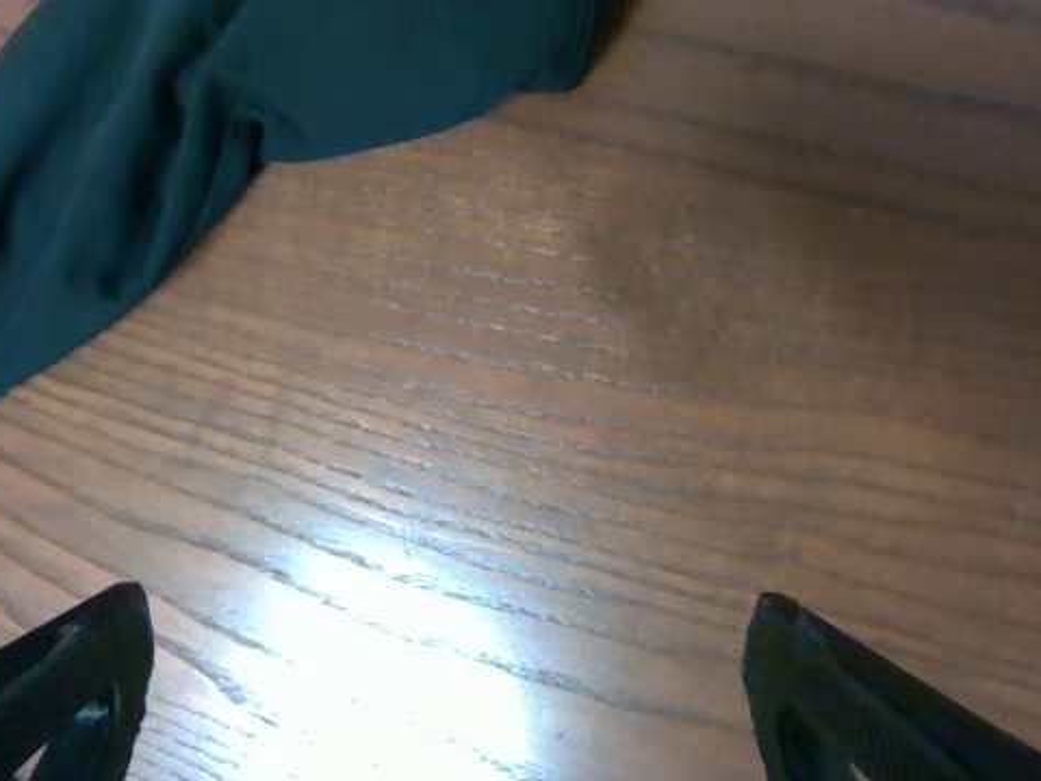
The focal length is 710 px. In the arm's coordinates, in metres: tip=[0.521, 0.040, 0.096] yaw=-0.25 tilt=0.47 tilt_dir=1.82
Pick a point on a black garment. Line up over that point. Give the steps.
Black garment: at (139, 98)
Where the gripper would land: (538, 506)
Offset right in the image ~ -0.118 m
Offset up in the image ~ 0.118 m
Image right, in the arm's axes = (cos(yaw), sin(yaw)) = (cos(-0.25), sin(-0.25)) = (0.969, -0.247)
Image up, in the arm's axes = (-sin(yaw), cos(yaw)) = (0.247, 0.969)
Move = offset right * image right + offset up * image up = -0.118 * (0.969, -0.247) + 0.118 * (0.247, 0.969) = (-0.085, 0.143) m
New position = tip + move = (0.521, 0.040) + (-0.085, 0.143) = (0.436, 0.183) m
Distance to move = sqrt((-0.085)**2 + 0.143**2) = 0.166 m
Lined up before moving (within 0.02 m)? 0.166 >= 0.02, so no
